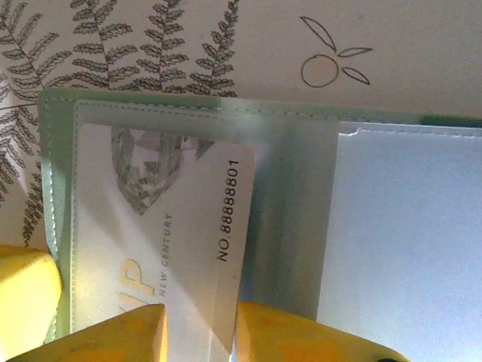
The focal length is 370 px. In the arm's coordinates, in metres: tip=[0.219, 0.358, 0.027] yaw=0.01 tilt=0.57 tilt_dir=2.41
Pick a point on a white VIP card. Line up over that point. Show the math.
White VIP card: at (162, 199)
Spot straight below the gripper: (205, 318)
Gap right in the image ≈ -0.011 m
Gap up in the image ≈ 0.030 m
Image right, in the arm's axes = (cos(yaw), sin(yaw)) = (cos(0.01), sin(0.01)) = (1.000, 0.010)
Image up, in the arm's axes = (-sin(yaw), cos(yaw)) = (-0.010, 1.000)
Move = gap right × image right + gap up × image up = -0.011 × (1.000, 0.010) + 0.030 × (-0.010, 1.000) = (-0.011, 0.030) m
New position = tip + move = (0.219, 0.358) + (-0.011, 0.030) = (0.208, 0.388) m
Distance to move = √((-0.011)² + 0.030²) = 0.032 m
Lined up to begin with (within 0.02 m)? 0.032 ≥ 0.02, so no
